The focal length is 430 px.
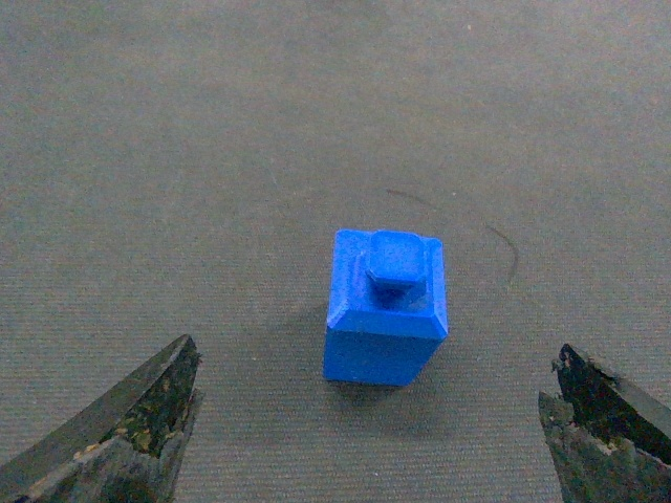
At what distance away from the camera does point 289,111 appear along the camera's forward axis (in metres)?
0.339

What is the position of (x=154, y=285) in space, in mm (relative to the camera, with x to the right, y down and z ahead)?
(-109, 13, 241)

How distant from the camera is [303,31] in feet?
1.360

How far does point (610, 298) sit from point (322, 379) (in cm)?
18.6

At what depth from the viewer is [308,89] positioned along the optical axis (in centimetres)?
35.9

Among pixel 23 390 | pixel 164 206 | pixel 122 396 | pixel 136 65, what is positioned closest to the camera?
pixel 122 396

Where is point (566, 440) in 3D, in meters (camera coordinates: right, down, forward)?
(0.048, 0.039, 0.091)

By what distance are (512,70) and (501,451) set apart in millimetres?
356

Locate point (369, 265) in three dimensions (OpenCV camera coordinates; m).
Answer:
(0.009, 0.001, 0.156)

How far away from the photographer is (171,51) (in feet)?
1.215

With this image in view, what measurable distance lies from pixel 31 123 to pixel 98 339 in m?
0.189

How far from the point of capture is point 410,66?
0.397 meters

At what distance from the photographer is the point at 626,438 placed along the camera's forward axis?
76 millimetres

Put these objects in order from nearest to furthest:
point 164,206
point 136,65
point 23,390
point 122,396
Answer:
point 122,396
point 23,390
point 164,206
point 136,65

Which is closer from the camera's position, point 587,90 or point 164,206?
point 164,206

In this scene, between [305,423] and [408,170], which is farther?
[408,170]

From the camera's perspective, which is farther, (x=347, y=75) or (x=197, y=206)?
(x=347, y=75)

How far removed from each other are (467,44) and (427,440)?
39.5 centimetres

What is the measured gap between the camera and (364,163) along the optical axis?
0.312 meters

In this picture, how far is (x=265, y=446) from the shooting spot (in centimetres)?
19.9

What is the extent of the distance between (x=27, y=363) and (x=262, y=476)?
0.432 feet

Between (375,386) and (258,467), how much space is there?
71 millimetres

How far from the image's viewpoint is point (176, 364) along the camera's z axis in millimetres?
88
